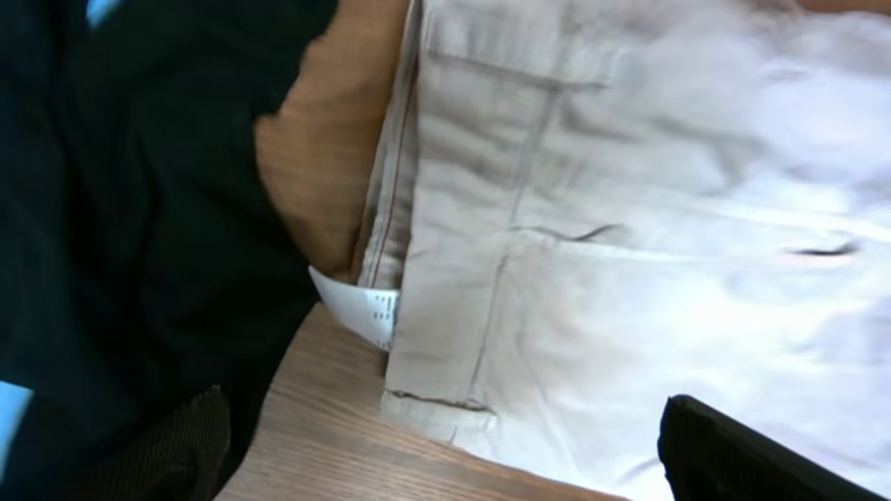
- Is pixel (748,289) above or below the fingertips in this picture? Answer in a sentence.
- In the picture, pixel (748,289) is above the fingertips.
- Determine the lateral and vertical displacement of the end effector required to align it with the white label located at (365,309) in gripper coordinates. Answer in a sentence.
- It's 4.4 centimetres to the left and 6.3 centimetres down.
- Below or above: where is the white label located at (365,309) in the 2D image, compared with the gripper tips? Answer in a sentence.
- In the 2D image, the white label located at (365,309) is above the gripper tips.
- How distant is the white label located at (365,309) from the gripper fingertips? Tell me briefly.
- Something like 15.5 centimetres.
